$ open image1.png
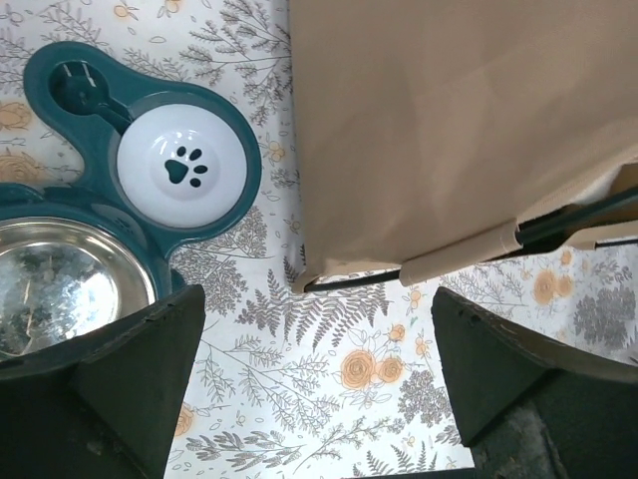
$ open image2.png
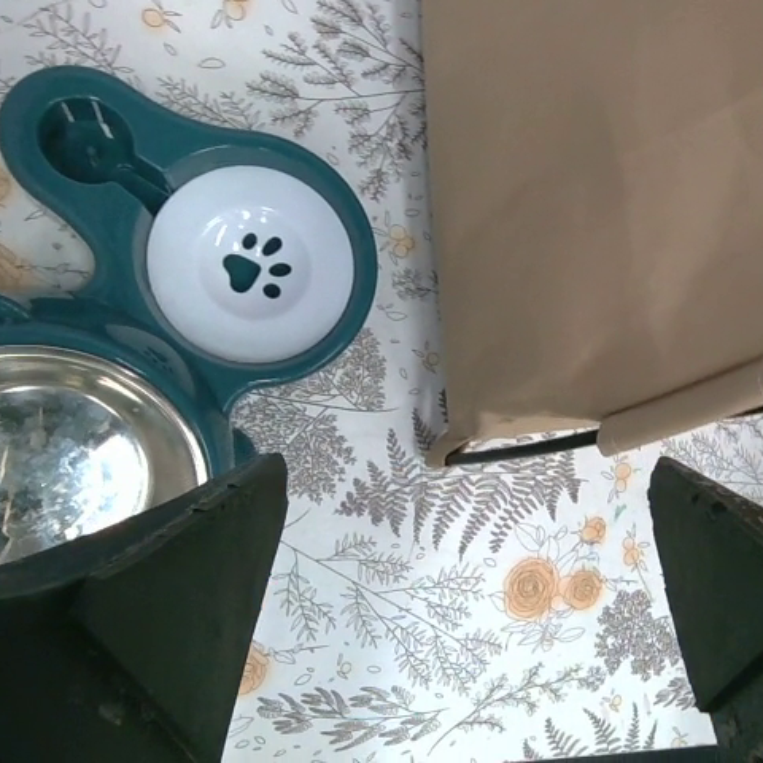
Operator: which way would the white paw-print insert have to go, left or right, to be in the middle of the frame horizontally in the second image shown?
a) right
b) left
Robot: a)
